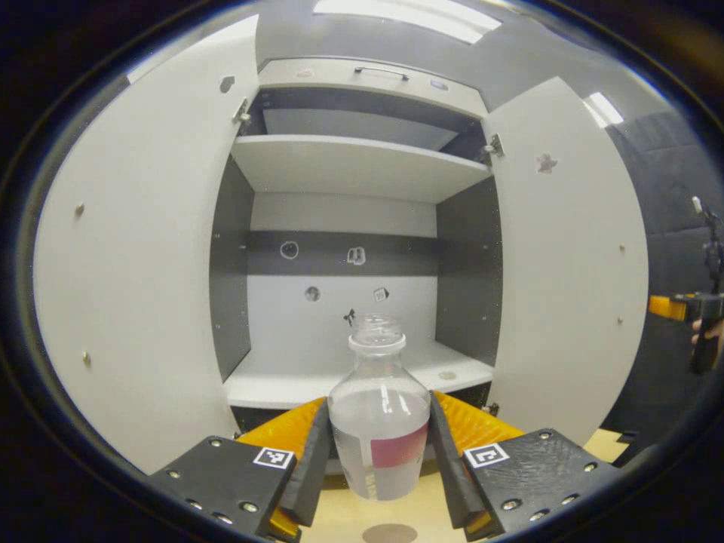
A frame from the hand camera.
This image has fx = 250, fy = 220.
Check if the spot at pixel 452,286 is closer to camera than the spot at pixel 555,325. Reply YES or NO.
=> NO
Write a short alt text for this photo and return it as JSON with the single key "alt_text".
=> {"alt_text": "Fisheye view of a gripper in front of an open white cabinet with shelves and dark side panels."}
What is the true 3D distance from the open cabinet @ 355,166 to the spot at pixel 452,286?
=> about 16.3 inches
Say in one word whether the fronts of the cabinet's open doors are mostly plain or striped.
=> Plain
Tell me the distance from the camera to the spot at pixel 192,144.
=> about 7.5 inches
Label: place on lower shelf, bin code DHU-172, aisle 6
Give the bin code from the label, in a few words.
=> DHU-172
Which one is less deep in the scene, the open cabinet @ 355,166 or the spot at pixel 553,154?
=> the spot at pixel 553,154
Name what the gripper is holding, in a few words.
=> a clear bottle with no cap
